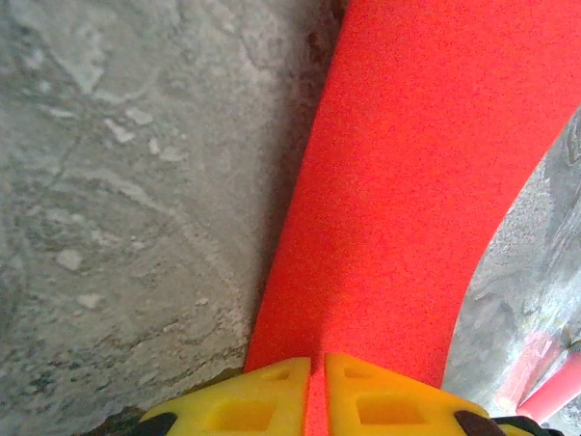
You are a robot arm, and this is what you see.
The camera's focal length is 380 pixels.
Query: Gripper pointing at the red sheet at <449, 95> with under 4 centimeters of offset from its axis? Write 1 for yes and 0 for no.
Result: 0
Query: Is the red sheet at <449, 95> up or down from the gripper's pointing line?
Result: up
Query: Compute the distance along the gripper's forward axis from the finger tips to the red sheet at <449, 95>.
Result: 2.1 centimeters
